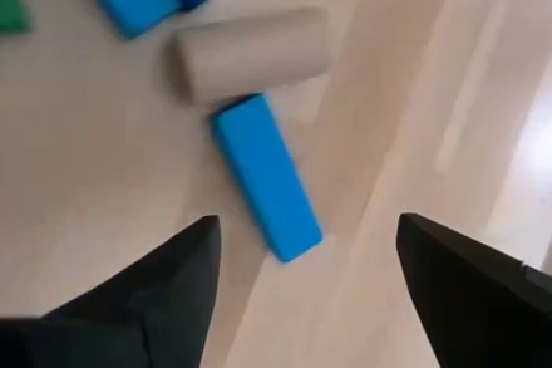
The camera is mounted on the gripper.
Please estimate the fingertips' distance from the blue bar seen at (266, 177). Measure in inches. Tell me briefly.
About 2.9 inches straight-line.

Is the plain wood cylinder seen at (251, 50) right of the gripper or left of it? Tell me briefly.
The plain wood cylinder seen at (251, 50)? left.

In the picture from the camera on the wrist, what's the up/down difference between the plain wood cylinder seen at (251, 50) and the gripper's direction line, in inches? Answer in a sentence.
Shift 1.7 inches up to line up.

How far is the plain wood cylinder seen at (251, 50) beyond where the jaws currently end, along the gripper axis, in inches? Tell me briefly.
About 2.6 inches, forward only.

